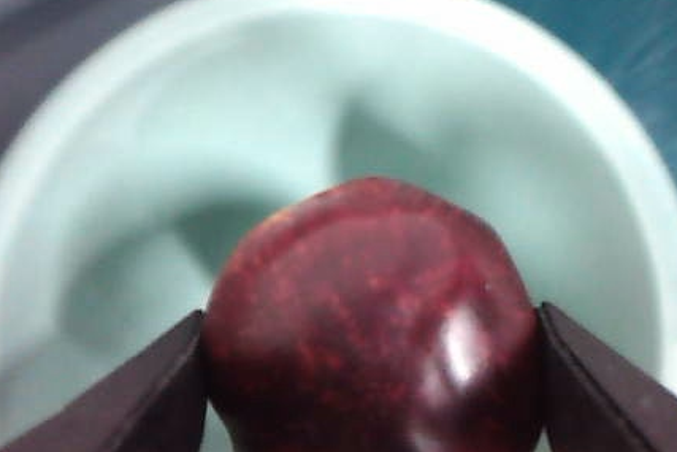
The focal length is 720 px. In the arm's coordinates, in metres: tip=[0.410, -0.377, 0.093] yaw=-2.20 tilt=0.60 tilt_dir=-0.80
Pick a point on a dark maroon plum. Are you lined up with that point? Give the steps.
Dark maroon plum: pixel (376, 356)
Going straight down, the gripper lands at: (382, 327)
Gap right in the picture ≈ -0.003 m
Gap up in the picture ≈ -0.004 m
Picture right, in the arm's axes = (cos(yaw), sin(yaw)) = (cos(-2.20), sin(-2.20)) = (-0.589, -0.808)
Picture up, in the arm's axes = (-sin(yaw), cos(yaw)) = (0.808, -0.589)
Move = gap right × picture right + gap up × picture up = -0.003 × (-0.589, -0.808) + (-0.004) × (0.808, -0.589) = (-0.001, 0.005) m
Goal = tip + move = (0.410, -0.377) + (-0.001, 0.005) = (0.409, -0.372) m
Distance to move = √((-0.001)² + 0.005²) = 0.005 m
Lined up (within 0.02 m)? 0.005 < 0.02, so yes
